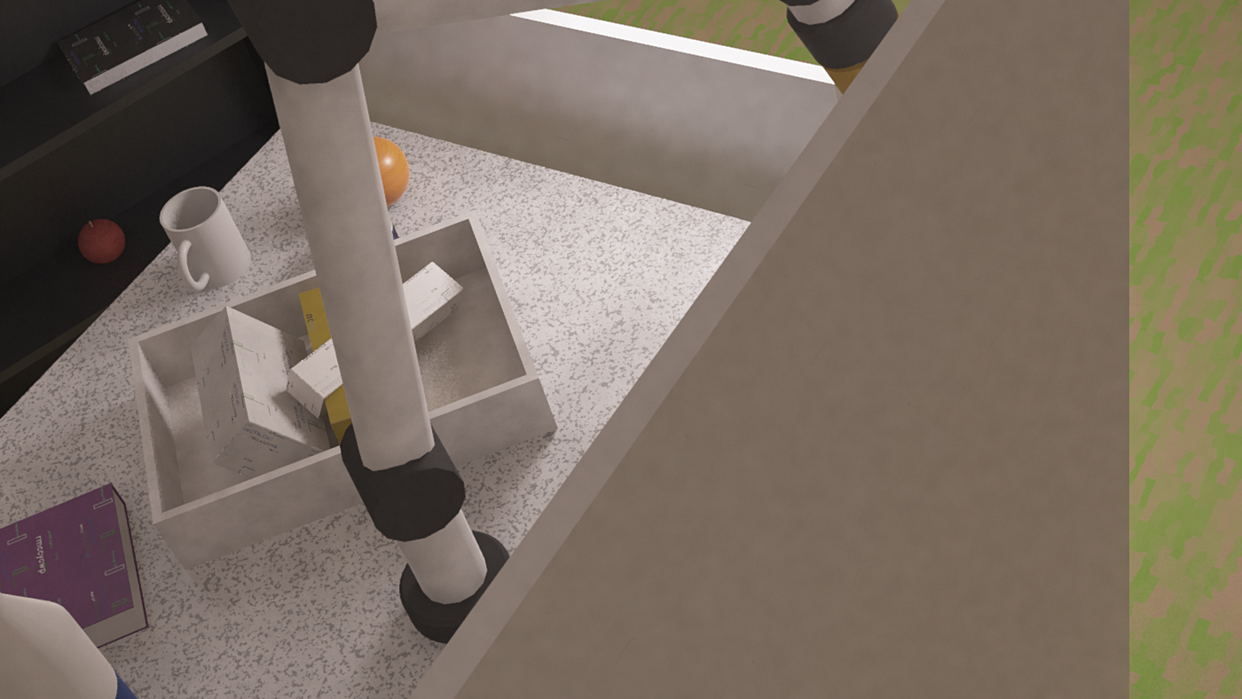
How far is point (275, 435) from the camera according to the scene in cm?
161.3

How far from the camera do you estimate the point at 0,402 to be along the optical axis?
2.78 m

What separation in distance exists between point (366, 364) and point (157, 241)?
4.843ft

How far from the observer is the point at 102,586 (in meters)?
1.60

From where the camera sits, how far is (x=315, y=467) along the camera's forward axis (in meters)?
1.60

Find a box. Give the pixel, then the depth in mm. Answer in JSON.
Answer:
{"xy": [253, 396], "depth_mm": 1625}

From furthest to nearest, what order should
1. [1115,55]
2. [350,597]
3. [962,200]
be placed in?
1. [350,597]
2. [1115,55]
3. [962,200]

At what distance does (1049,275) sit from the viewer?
1364 mm

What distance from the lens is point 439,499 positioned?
4.570 feet

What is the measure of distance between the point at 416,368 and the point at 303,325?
0.51 m

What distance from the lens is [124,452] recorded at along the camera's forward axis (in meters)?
1.77

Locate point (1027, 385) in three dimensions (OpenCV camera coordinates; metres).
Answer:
(0.330, 0.029, 1.396)

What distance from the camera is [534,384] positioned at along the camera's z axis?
1.61m

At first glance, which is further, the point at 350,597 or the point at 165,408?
the point at 165,408

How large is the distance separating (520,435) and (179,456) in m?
0.36

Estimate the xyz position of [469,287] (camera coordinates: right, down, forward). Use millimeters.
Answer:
(-160, -65, 1816)

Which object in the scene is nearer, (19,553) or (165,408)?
(19,553)

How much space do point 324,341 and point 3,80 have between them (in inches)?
42.17
